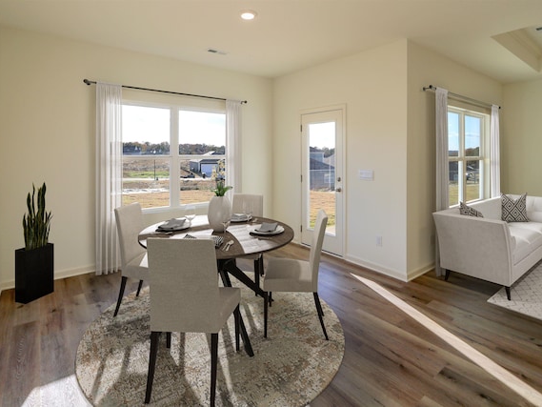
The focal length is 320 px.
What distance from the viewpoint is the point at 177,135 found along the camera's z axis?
14.5ft

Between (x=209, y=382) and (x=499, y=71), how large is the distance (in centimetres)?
576

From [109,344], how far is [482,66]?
18.4ft

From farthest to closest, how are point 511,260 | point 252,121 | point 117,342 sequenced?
point 252,121
point 511,260
point 117,342

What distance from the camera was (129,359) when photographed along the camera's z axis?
218cm

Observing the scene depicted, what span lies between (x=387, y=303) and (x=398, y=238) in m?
0.92

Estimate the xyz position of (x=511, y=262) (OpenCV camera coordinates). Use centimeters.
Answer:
(233, 57, 315)

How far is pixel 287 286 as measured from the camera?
2.45m

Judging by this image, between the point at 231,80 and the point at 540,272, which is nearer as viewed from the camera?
the point at 540,272

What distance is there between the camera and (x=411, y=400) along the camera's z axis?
184 centimetres

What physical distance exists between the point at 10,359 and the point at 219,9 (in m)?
3.14

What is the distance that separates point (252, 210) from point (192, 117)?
5.76 feet

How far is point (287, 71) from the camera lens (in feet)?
16.0

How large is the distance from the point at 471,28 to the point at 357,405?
361 centimetres

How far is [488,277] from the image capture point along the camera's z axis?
3.30m

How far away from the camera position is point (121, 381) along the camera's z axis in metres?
1.96

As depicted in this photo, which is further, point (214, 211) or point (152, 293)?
point (214, 211)

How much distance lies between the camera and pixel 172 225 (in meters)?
2.69

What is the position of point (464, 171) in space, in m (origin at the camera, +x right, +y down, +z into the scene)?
(2.87, -0.48, 4.82)

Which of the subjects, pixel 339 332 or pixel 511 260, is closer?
pixel 339 332

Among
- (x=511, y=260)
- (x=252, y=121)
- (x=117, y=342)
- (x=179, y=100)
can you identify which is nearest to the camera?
(x=117, y=342)

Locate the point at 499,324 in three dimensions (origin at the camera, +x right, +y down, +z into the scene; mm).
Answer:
(1894, 1003, 2696)

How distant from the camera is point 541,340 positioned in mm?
2457
